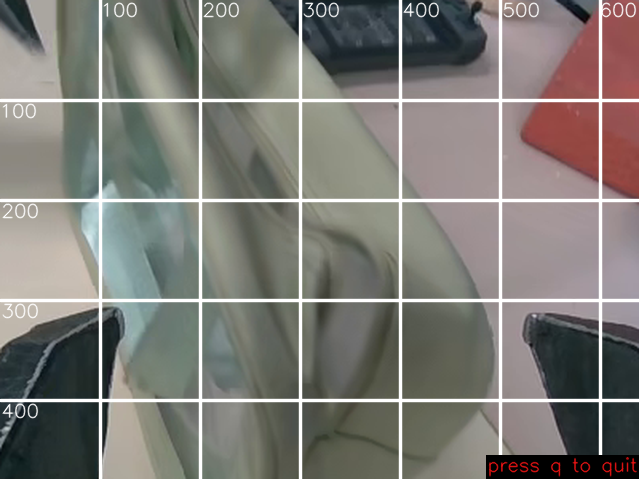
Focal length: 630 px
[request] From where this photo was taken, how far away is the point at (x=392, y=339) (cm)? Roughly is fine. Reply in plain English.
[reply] Its depth is about 17 centimetres.
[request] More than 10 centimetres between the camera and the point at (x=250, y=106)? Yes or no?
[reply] yes
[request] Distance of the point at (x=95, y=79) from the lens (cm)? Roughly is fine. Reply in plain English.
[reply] The point at (x=95, y=79) sits about 25 centimetres away.
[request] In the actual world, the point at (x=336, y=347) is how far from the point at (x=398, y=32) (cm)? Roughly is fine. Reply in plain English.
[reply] Straight line: 42 centimetres.
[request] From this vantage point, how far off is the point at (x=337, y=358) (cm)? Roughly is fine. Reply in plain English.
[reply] I'd say 16 centimetres.
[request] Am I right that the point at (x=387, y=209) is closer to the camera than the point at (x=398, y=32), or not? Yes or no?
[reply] yes
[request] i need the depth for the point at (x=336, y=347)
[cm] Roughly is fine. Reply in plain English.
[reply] Around 16 centimetres.
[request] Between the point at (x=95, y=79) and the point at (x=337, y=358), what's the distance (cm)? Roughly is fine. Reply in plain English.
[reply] Estimated: 16 centimetres.
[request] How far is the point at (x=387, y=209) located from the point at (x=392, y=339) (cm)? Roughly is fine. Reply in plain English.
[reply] About 4 centimetres.
